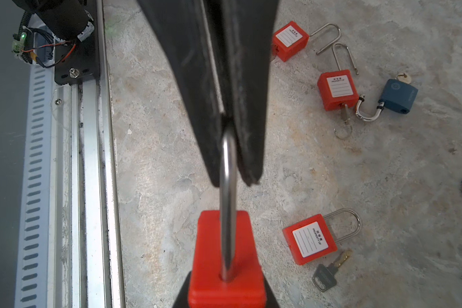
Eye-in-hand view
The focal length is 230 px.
**Question:** Suppose a check flags an error unless the key at (324, 279) sits right of the gripper from the camera's view. Would the check pass?
**Answer:** yes

**Question:** To measure how far the key at (324, 279) is from the gripper, holding the tape's zero end at the key at (324, 279), which way would the tape run as seen from the camera, right or left?
**Answer:** left

**Question:** Would a rule saying the gripper must be to the left of the red padlock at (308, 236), in the camera's view, be satisfied?
**Answer:** yes

